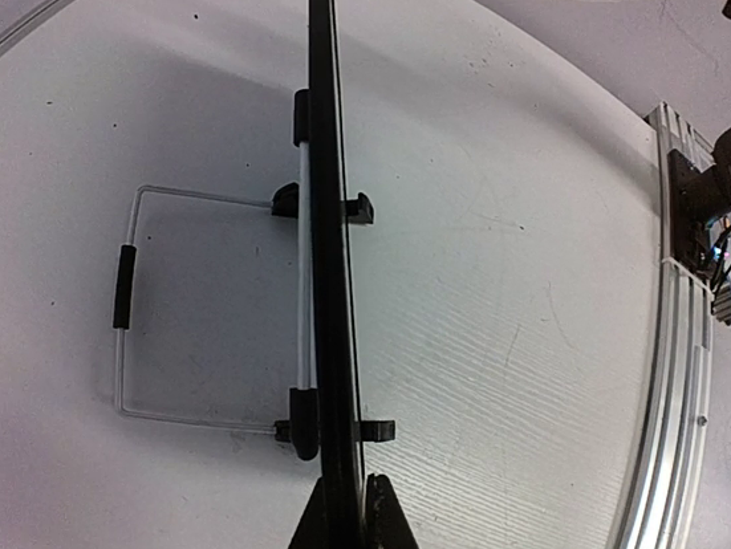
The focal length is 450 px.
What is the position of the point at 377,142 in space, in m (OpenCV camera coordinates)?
(0.010, -0.113, 0.375)

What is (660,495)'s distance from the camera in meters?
0.317

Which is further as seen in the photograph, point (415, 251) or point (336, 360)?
point (415, 251)

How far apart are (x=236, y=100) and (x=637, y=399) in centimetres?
44.9

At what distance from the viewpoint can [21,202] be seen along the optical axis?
0.861 feet

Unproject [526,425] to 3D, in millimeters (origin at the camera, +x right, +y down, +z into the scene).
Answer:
(123, 115, 318)

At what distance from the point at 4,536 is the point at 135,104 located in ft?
1.096

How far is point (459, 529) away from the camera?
27.4cm

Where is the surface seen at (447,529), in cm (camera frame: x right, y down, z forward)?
(5.6, 17.4, 27.1)

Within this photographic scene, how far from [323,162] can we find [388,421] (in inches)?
9.36

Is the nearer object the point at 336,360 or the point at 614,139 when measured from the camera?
the point at 336,360

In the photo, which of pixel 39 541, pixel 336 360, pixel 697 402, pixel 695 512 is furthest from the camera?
pixel 697 402

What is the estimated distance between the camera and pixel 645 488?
1.045 ft

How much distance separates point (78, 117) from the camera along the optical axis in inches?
11.83

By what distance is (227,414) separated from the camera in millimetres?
261

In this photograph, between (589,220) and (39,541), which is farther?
(589,220)

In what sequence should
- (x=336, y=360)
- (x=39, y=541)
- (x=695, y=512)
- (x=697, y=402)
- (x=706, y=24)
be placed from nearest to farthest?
(x=336, y=360) < (x=39, y=541) < (x=695, y=512) < (x=697, y=402) < (x=706, y=24)

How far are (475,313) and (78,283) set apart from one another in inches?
11.33

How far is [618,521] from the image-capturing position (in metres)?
0.309

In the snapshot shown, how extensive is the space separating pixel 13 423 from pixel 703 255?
69.2cm

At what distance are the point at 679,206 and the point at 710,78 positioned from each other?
23.0cm

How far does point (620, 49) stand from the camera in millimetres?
521

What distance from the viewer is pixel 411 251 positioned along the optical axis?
13.58 inches
